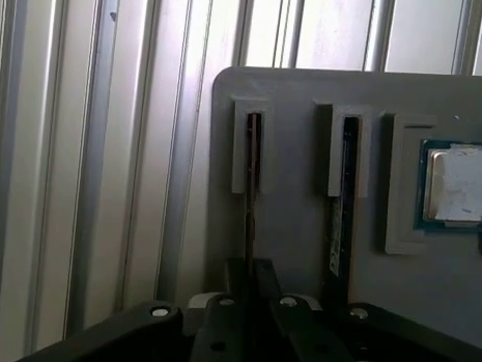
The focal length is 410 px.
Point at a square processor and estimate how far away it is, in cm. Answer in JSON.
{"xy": [461, 195], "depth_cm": 16.6}
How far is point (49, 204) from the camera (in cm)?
18.4
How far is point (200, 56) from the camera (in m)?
0.18
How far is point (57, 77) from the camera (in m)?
0.18
